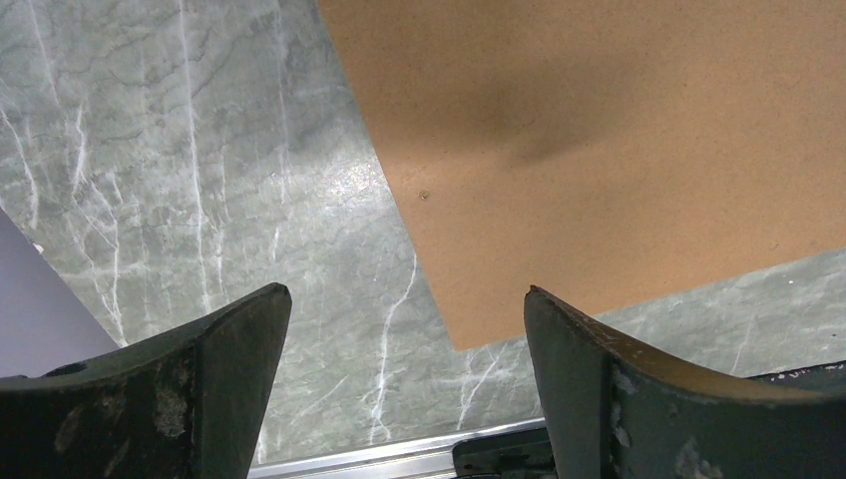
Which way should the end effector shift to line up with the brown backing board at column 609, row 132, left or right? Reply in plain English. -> To grasp the brown backing board at column 609, row 132, the jaws have to slide right.
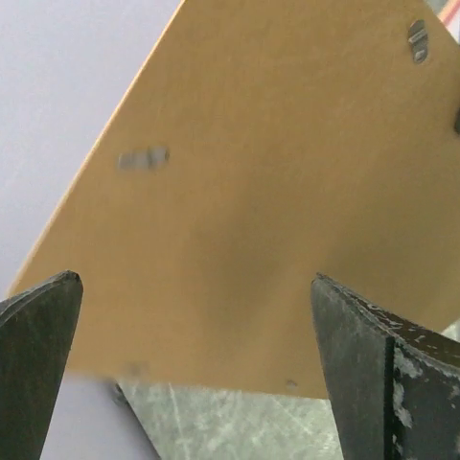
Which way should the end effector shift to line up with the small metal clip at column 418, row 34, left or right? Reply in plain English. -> To grasp the small metal clip at column 418, row 34, the jaws have to slide right.
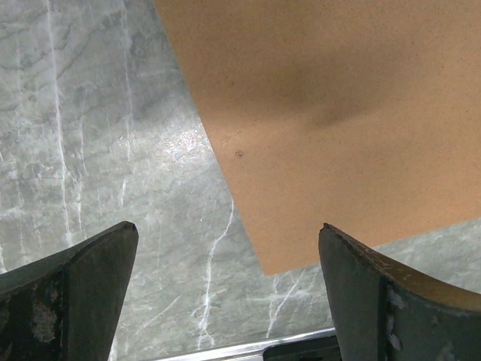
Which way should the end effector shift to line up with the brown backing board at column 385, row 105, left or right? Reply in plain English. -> To grasp the brown backing board at column 385, row 105, the jaws have to slide right.
